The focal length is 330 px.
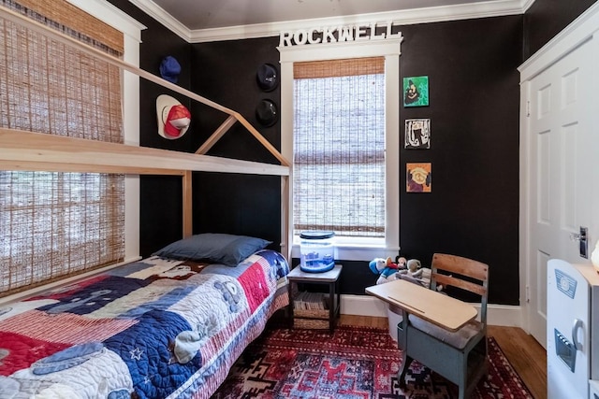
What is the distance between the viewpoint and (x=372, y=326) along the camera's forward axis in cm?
279

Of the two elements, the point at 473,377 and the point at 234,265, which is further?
the point at 234,265

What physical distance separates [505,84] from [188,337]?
298 centimetres

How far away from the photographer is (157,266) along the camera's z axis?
235 cm

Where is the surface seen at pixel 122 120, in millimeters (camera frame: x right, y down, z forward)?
(-1308, -587, 2455)

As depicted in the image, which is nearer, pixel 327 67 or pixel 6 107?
pixel 6 107

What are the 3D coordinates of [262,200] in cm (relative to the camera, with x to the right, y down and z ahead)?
(-36, 1, 323)

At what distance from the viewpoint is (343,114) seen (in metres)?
3.03

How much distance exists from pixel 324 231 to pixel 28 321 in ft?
7.04

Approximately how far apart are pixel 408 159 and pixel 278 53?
1.55 meters

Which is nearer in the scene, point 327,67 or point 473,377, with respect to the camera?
point 473,377

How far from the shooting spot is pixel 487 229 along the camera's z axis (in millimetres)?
2812

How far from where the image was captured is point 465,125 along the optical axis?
2.82m

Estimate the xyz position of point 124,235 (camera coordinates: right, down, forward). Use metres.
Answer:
(-1.33, 0.28, 2.52)

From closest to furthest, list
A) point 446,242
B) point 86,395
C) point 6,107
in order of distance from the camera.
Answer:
point 86,395
point 6,107
point 446,242

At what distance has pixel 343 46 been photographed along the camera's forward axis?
117 inches

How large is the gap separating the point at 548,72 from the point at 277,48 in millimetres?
2160

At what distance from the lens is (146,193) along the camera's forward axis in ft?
9.09

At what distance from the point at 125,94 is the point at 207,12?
106 centimetres

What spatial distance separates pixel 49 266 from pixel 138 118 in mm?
1243

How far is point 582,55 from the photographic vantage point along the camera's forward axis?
6.29 feet

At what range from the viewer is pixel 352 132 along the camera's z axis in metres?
3.02

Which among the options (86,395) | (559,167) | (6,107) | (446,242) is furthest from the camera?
(446,242)
